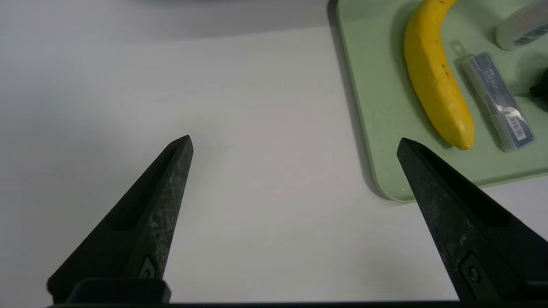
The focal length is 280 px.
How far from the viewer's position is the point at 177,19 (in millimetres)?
313

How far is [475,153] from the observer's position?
0.33 meters

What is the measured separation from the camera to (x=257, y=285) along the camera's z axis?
0.28 meters

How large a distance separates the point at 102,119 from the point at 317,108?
0.23 metres

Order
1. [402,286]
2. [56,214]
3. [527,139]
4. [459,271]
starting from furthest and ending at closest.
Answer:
[527,139] → [402,286] → [56,214] → [459,271]

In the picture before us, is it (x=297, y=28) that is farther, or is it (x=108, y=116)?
(x=297, y=28)

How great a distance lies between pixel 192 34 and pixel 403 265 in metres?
0.35

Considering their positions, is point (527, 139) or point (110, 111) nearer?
point (110, 111)

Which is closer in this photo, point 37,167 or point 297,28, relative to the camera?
point 37,167

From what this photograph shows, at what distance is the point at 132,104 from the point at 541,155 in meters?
0.49

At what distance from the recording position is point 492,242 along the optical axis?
0.07 m

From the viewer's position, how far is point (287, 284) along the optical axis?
0.28 meters

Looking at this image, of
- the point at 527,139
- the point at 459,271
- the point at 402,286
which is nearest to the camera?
the point at 459,271

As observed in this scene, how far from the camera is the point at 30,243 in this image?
0.26 meters

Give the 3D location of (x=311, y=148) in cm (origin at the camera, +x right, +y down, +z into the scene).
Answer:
(4.2, -0.8, 30.6)

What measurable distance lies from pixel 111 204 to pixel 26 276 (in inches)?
3.67

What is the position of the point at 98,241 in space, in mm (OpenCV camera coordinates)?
(-44, 22, 69)

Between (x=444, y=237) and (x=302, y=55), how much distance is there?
27.7cm

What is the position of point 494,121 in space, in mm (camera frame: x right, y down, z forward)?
(266, -42, 329)

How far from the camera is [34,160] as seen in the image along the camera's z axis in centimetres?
27.0

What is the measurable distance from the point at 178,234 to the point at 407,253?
9.58 inches

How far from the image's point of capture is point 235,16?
32.2 cm

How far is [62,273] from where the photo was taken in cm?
6.2
